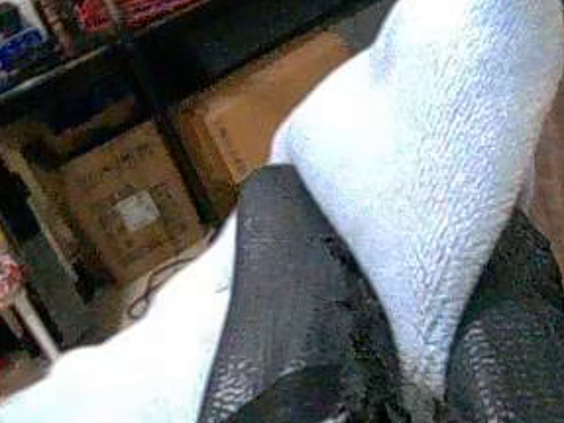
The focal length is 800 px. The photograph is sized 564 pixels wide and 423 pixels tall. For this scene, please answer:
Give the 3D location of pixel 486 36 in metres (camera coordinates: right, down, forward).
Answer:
(0.018, -0.016, 0.069)

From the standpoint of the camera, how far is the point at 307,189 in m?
0.077

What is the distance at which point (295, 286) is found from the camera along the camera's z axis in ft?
0.227

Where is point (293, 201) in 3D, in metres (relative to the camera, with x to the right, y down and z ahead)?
(0.001, -0.001, 0.078)

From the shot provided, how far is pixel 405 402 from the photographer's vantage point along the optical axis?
2.56 inches

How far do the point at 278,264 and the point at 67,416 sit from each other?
0.144ft

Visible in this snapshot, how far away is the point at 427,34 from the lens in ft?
0.230

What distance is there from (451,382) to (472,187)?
0.017 m

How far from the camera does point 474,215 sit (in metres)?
0.069

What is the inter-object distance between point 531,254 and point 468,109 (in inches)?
0.63

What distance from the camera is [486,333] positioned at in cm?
6.5

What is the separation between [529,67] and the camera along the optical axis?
2.76 inches

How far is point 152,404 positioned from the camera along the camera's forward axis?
94 millimetres

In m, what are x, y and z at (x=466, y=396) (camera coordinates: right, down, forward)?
(0.014, 0.014, 0.062)

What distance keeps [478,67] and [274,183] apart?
0.025 metres

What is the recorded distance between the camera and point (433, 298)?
0.068 metres
